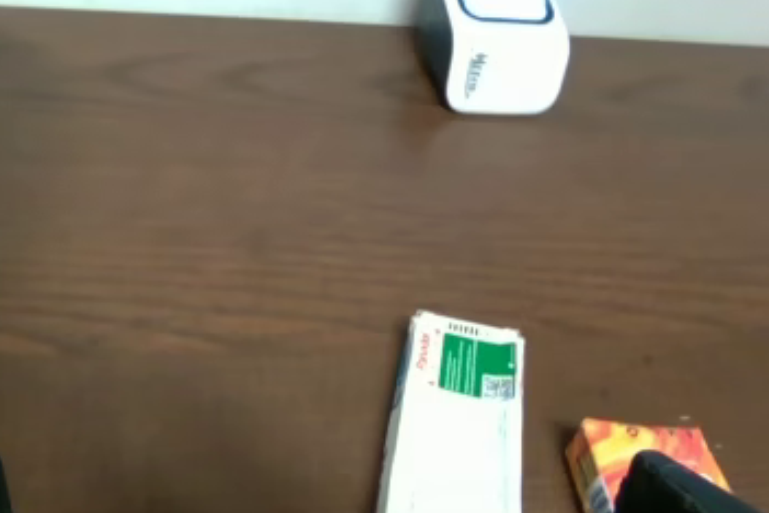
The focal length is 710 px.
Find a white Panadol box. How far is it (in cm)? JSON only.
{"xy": [450, 470], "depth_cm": 27.6}
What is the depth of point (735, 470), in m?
0.319
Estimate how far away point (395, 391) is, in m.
0.329
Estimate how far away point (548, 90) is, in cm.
51.0
